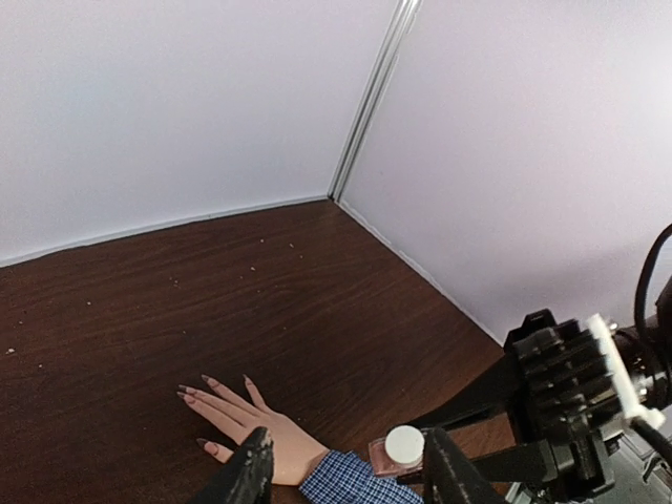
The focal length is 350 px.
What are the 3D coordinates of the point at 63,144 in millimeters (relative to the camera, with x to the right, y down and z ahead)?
(-428, -179, 399)

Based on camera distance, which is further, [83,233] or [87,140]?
[83,233]

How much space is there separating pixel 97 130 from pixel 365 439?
597 millimetres

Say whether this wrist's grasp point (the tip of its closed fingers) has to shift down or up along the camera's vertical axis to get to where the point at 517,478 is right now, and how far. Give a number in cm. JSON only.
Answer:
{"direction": "down", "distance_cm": 4.4}

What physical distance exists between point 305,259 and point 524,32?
24.58 inches

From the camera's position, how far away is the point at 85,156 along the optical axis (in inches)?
17.32

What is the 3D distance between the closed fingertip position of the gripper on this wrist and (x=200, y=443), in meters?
0.312

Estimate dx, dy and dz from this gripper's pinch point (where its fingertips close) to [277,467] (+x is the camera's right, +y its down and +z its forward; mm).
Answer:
(-73, 164, 234)

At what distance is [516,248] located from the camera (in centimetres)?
64.2

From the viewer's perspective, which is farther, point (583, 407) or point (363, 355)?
point (363, 355)

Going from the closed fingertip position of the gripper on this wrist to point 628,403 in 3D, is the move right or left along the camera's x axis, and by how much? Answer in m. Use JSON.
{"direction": "right", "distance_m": 0.082}

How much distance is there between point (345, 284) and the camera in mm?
651

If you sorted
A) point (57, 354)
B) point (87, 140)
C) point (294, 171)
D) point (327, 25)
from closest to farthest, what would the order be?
1. point (57, 354)
2. point (87, 140)
3. point (327, 25)
4. point (294, 171)

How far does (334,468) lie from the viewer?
0.324m

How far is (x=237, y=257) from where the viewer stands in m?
0.610

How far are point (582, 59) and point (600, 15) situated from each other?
0.100 meters

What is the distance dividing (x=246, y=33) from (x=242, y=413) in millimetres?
582

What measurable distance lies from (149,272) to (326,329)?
0.299 meters

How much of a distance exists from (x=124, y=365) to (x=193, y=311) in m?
0.137

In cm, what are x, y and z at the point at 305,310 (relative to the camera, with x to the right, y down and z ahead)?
(-6.5, 7.7, 56.3)

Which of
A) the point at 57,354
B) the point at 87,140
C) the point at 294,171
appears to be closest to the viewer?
the point at 57,354

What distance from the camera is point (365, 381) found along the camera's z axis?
49.1cm

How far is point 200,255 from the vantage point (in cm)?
57.9

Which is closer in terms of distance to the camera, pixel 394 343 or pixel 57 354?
pixel 57 354

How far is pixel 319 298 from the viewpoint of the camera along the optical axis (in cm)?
59.6

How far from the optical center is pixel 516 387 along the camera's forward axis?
0.146m

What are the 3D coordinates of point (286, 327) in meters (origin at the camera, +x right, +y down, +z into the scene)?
(-0.090, 0.098, 0.524)
